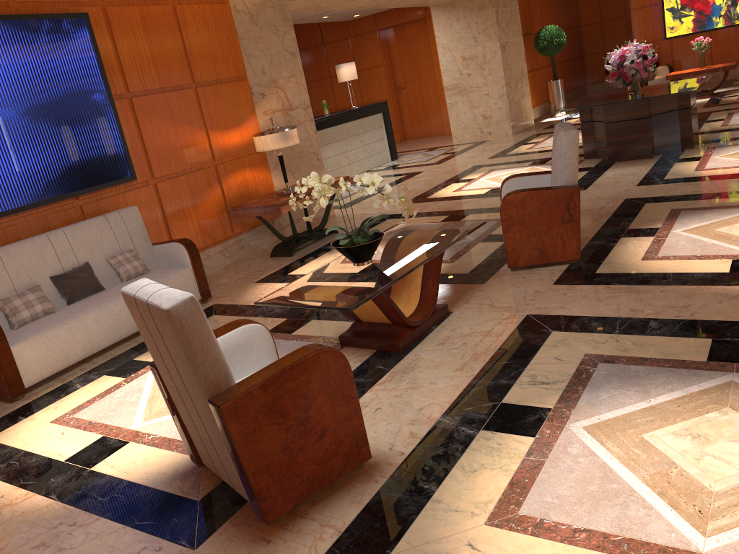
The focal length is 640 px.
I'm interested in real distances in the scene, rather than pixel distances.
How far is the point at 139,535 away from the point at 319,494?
29.0 inches

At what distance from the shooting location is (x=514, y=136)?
40.5ft

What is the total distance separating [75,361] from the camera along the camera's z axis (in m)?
4.56

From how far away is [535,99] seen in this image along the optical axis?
48.2 feet

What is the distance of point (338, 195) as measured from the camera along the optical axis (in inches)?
148

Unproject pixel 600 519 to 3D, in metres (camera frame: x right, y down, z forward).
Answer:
(0.77, 0.90, 2.15)

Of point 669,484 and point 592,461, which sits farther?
point 592,461

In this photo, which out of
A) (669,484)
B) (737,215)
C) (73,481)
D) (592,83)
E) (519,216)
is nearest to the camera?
(669,484)

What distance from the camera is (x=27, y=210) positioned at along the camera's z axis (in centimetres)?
503

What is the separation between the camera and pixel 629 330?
345cm

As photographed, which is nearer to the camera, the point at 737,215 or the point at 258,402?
the point at 258,402

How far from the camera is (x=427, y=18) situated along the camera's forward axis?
14.2 m

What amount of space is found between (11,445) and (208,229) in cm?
324

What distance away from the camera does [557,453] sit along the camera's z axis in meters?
2.54

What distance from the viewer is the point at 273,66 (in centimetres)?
748

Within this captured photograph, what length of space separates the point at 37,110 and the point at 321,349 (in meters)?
3.85

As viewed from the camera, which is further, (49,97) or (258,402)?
(49,97)

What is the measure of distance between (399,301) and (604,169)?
4.49 metres

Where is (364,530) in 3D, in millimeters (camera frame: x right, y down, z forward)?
(-17, 1016, 2327)

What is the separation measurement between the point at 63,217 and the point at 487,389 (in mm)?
3883

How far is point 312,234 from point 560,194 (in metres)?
3.12

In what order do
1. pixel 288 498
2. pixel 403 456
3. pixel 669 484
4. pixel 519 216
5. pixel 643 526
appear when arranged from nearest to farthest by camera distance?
1. pixel 643 526
2. pixel 669 484
3. pixel 288 498
4. pixel 403 456
5. pixel 519 216

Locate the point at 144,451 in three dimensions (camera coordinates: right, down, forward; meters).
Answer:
(-1.13, 1.01, 3.23)
